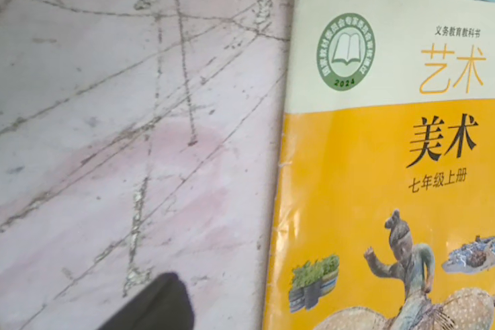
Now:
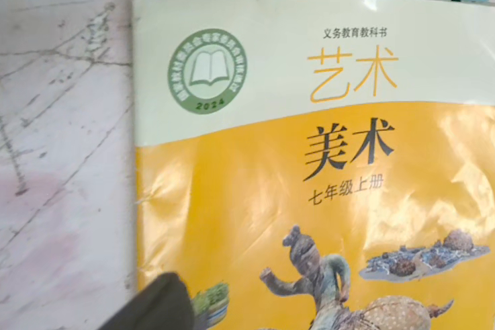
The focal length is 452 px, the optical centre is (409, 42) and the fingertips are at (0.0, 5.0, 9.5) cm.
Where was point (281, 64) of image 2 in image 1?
[400, 53]
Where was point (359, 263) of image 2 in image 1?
[443, 255]
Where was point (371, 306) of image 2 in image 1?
[449, 299]
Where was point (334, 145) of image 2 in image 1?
[433, 137]
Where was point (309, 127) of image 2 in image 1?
[416, 116]
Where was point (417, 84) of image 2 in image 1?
out of view
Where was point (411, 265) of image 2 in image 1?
[483, 255]
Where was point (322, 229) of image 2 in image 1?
[417, 217]
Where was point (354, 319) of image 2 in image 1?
[435, 312]
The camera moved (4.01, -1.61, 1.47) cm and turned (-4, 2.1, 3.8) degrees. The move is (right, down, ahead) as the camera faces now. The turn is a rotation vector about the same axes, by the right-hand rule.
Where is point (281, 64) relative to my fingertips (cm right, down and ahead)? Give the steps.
Match in image 1: (400, 53)
Lens distortion: small
Corrected for the turn = (400, 53) rotated by (4, -2.1, -3.8) degrees = (383, 23)
Parallax in x = 383 - 281 = 102 px
Pixels from centre = 383 - 409 = -26 px
Depth = (focal length * move right - pixels from centre * move ahead) / parallax = (452 * 4.01 - (-26) * 1.47) / 102 = (1812.52 - (-38.22)) / 102 = 1850.74 / 102 = 18.1 cm
Right of the camera = (x - centre x) * depth / focal length = (281 - 409) * 18.1 / 452 = -5.1 cm
Down from the camera = (y - centre y) * depth / focal length = (64 - 42) * 18.1 / 452 = 0.9 cm
From the fingertips = (right, down, depth) - fingertips = (-5.1, 0.9, 18.1) - (0.0, 5.0, 9.5) = (-5.1, -4.1, 8.6) cm
Between the fingers? no
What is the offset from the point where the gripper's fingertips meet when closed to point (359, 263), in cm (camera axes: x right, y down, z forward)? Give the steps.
Match in image 1: (443, 255)
Lens distortion: small
Corrected for the turn = (443, 255) rotated by (4, -2.1, -3.8) degrees = (438, 215)
Parallax in x = 438 - 359 = 79 px
Pixels from centre = 438 - 409 = 29 px
Depth = (focal length * move right - pixels from centre * move ahead) / parallax = (452 * 4.01 - 29 * 1.47) / 79 = (1812.52 - 42.63) / 79 = 1769.89 / 79 = 22.4 cm
Right of the camera ~ -2.5 cm
Down from the camera ~ 10.3 cm
From the fingertips = (right, down, depth) - fingertips = (-2.5, 10.3, 22.4) - (0.0, 5.0, 9.5) = (-2.5, 5.3, 12.9) cm
Between the fingers? no
